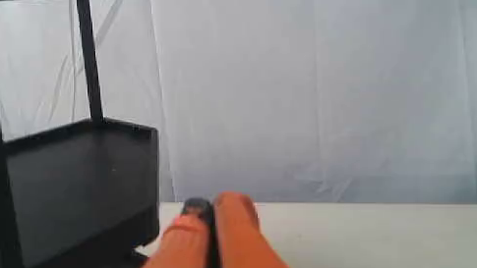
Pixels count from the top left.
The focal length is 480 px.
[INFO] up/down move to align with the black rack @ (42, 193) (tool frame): down by 4.5 inches
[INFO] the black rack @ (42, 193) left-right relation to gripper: left
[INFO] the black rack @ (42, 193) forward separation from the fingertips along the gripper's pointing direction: 8.4 inches
